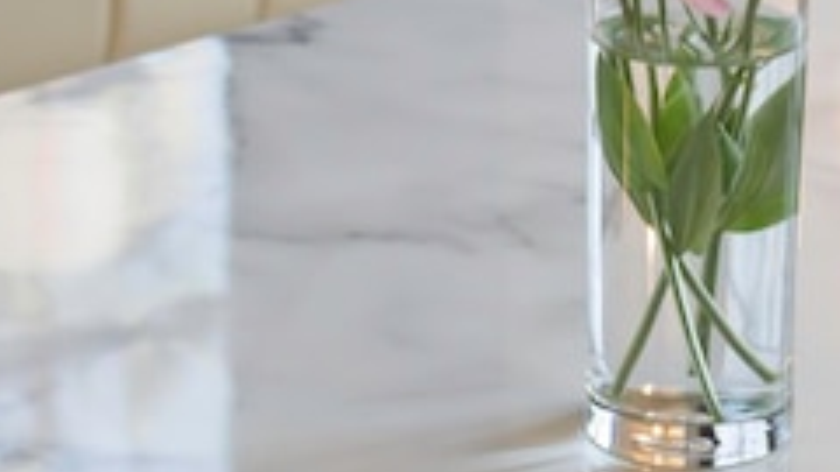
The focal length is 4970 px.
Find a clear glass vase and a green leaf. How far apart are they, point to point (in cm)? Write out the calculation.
Clear glass vase: at (691, 211), depth ≈ 135.3 cm
Green leaf: at (628, 138), depth ≈ 135.2 cm
Gap across the image ≈ 2.6 cm
Depth gap = 135.3 - 135.2 = 0.1 cm
Total distance = √(gap across the image² + depth gap²) = √(2.6² + 0.1²) = 2.6 cm
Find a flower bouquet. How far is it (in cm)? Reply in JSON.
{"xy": [701, 68], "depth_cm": 134.9}
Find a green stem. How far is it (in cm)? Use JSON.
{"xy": [687, 326], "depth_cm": 137.2}
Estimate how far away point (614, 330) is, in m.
1.383
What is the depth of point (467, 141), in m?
1.609
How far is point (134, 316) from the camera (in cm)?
147.9
